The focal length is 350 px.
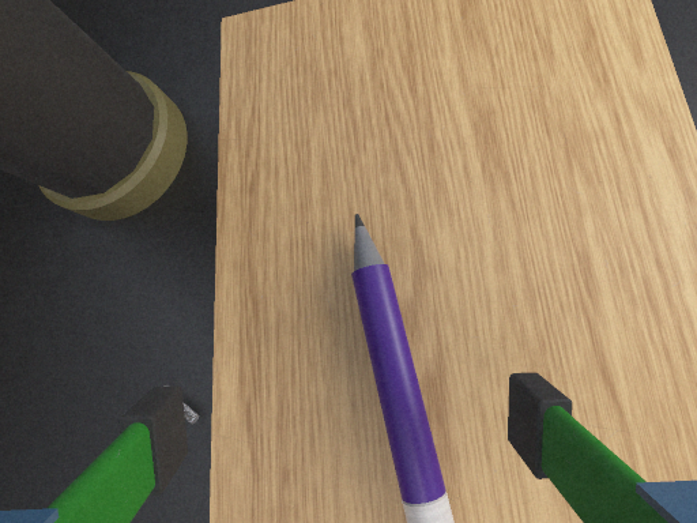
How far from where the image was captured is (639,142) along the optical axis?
0.164m

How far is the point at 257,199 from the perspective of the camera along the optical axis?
0.640 feet

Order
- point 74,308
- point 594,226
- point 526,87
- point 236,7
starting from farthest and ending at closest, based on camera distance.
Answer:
point 236,7 > point 74,308 > point 526,87 > point 594,226

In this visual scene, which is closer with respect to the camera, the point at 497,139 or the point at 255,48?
the point at 497,139

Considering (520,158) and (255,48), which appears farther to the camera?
(255,48)

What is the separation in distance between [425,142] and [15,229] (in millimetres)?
258

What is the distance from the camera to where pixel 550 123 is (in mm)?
174

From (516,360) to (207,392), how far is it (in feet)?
0.481

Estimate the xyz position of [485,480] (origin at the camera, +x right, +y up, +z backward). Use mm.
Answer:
(56, -90, -145)

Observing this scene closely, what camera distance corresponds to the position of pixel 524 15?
0.190 m

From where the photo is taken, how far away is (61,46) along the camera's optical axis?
5.66 inches

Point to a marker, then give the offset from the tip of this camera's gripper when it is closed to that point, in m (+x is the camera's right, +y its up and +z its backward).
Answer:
(398,387), offset (0.020, -0.003, -0.031)

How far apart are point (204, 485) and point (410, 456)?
10.1 centimetres

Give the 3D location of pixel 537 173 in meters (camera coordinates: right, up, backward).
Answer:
(0.091, 0.042, -0.169)

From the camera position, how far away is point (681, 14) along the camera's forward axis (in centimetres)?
17.4

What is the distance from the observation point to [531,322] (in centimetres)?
15.5

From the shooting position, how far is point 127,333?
19.2 cm

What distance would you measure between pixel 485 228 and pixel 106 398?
212 millimetres
